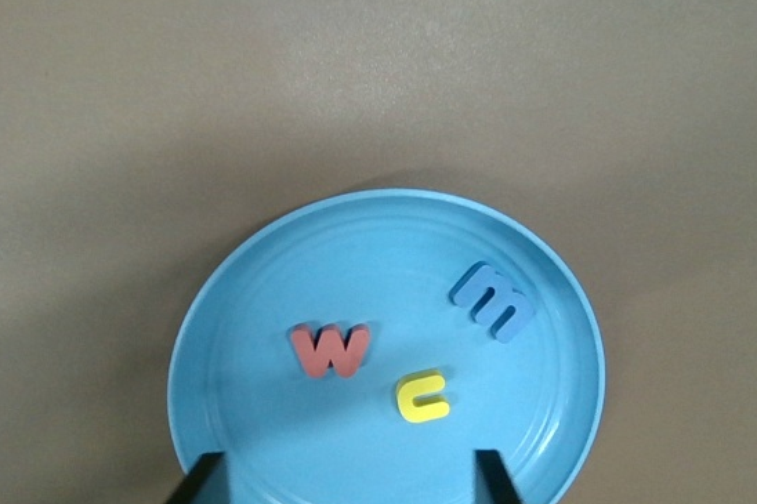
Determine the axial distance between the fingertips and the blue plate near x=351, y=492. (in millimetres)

~99 mm

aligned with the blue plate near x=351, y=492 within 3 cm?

no

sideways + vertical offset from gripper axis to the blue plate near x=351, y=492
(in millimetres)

6 mm to the left; 63 mm down

